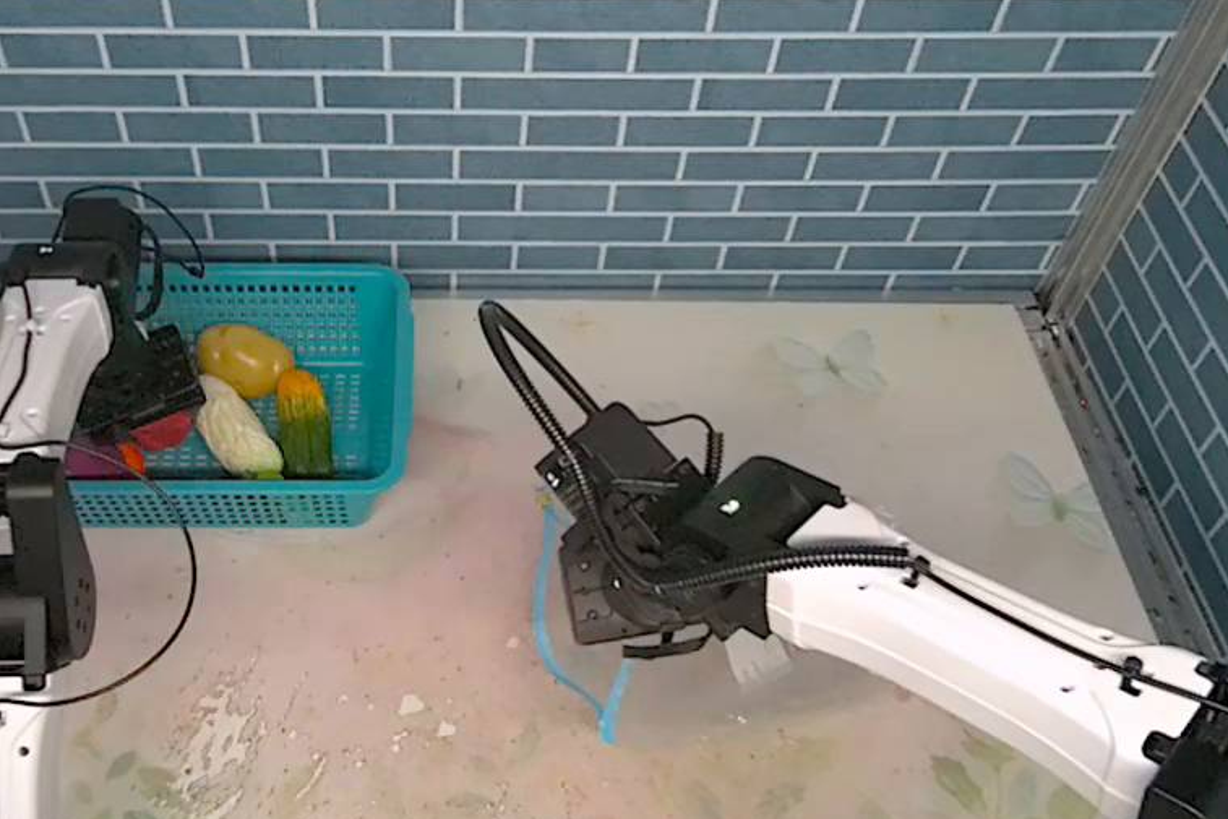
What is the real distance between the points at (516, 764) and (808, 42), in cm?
65.8
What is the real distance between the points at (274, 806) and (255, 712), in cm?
7.9
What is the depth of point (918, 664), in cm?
54.0
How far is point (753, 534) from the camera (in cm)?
58.9
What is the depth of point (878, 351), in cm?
121.1
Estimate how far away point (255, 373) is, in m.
1.109
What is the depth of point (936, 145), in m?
1.128
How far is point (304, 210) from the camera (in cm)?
118.4
